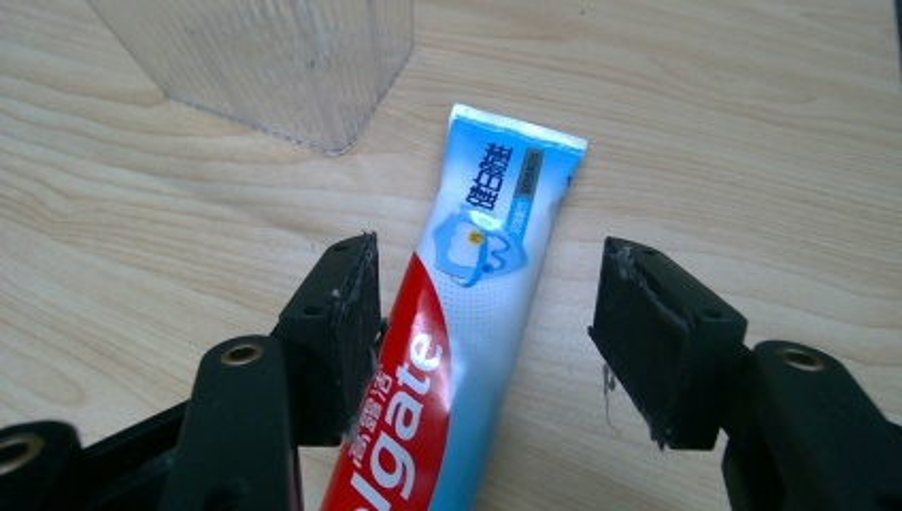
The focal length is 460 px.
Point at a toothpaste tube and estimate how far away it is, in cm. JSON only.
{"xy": [411, 458], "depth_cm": 12.0}
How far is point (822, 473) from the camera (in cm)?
4.9
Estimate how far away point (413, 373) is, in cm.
13.1
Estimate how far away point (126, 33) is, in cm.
17.2
